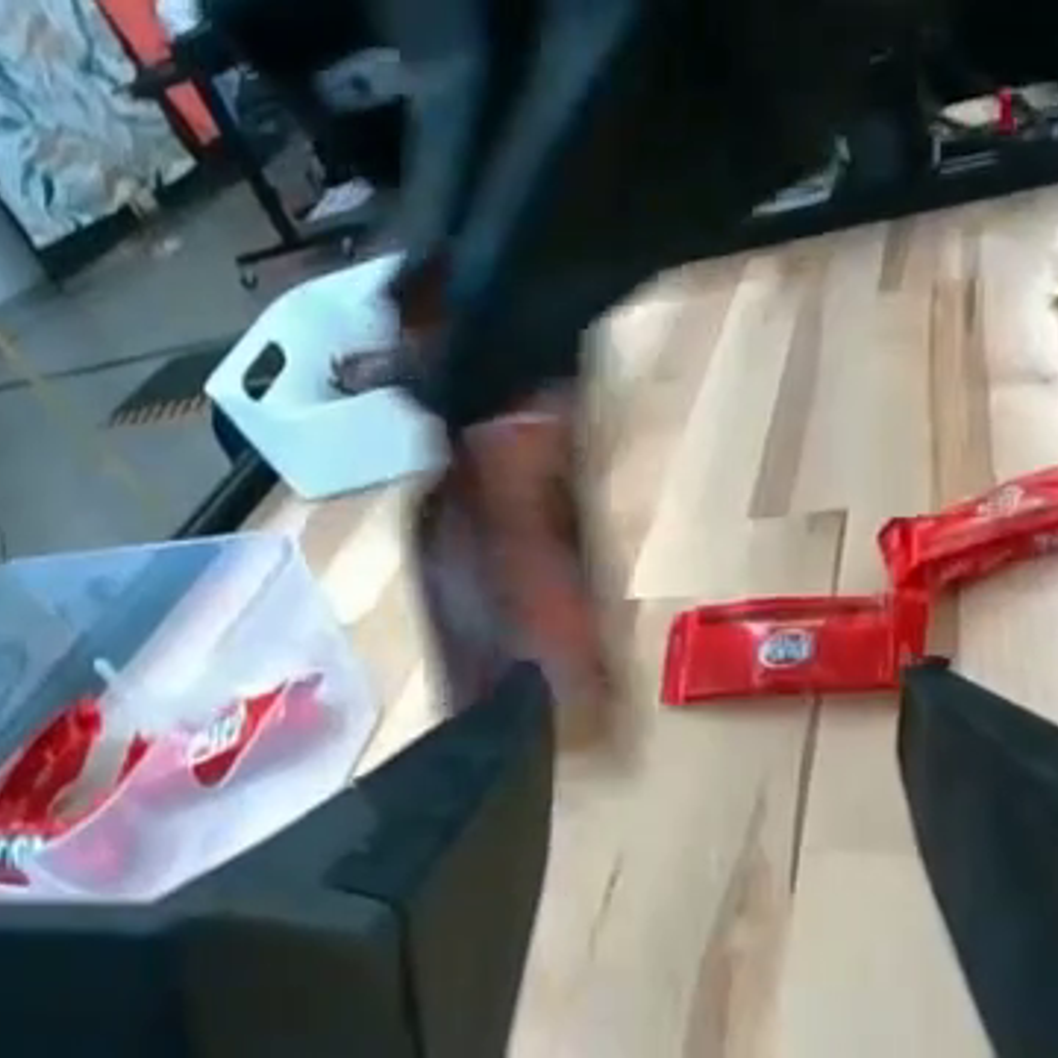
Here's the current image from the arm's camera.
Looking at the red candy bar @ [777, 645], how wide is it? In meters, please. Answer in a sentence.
To fit around the red candy bar @ [777, 645], the fingers should spread 0.033 m.
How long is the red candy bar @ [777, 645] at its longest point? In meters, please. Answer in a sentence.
The maximum extent of the red candy bar @ [777, 645] is roughly 0.087 m.
